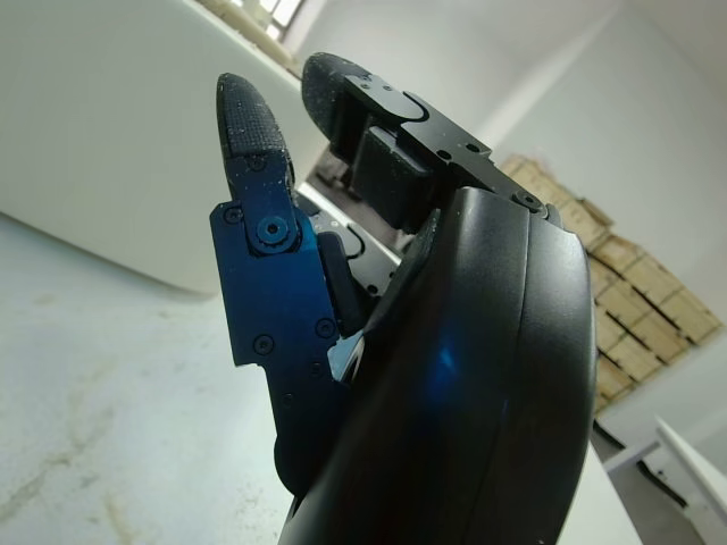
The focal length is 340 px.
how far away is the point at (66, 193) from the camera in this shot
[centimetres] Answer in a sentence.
From where the picture was taken, the point at (66, 193) is about 21.3 centimeters away.
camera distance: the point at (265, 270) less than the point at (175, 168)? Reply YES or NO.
YES.
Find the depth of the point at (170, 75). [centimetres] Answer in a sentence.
The distance from the camera to the point at (170, 75) is 18.3 centimeters.
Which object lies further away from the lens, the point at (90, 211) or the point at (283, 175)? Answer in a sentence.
Comparing the point at (283, 175) and the point at (90, 211), the more distant object is the point at (90, 211).
